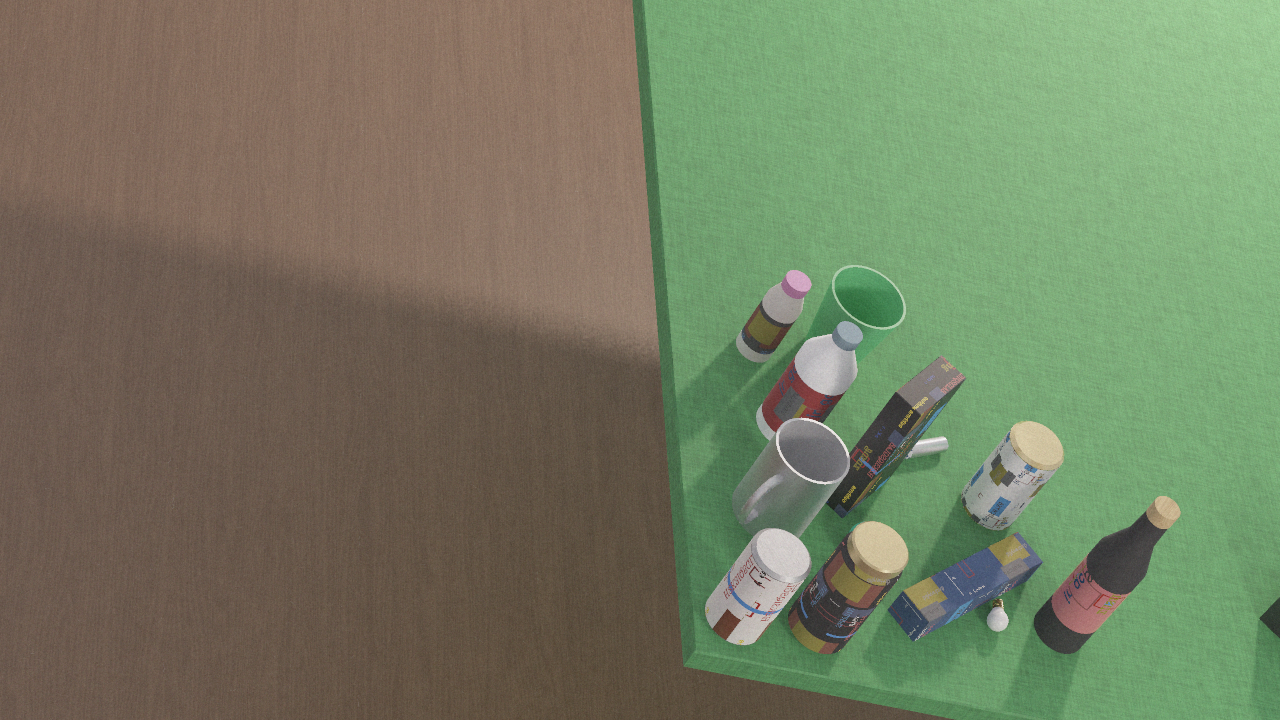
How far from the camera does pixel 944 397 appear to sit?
3135mm

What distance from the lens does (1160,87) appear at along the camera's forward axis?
3.954 meters

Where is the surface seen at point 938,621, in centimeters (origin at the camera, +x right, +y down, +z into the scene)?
(31.3, 27.4, 315.4)

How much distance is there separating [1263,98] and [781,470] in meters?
1.256

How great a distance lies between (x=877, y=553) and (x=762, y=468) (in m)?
0.182

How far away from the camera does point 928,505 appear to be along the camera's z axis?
3291 mm

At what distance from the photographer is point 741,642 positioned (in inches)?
119.93

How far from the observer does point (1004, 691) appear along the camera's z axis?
3.163 m

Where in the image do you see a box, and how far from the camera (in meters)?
[964,586], 3.181 meters

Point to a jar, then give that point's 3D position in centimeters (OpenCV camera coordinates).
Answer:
[848,587], at (20.8, 22.7, 300.9)

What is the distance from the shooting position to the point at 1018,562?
3.236 metres

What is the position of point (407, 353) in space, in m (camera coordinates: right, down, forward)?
(-0.320, -0.009, 4.142)

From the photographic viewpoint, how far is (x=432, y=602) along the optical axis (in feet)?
12.757

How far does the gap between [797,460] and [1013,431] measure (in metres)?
0.244

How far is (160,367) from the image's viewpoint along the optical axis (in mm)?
3951

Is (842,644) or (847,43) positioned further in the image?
(847,43)

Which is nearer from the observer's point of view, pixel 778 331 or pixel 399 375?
pixel 778 331

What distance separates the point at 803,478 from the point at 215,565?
100.4cm

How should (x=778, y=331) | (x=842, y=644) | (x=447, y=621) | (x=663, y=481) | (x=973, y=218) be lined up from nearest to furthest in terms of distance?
(x=842, y=644), (x=778, y=331), (x=973, y=218), (x=447, y=621), (x=663, y=481)
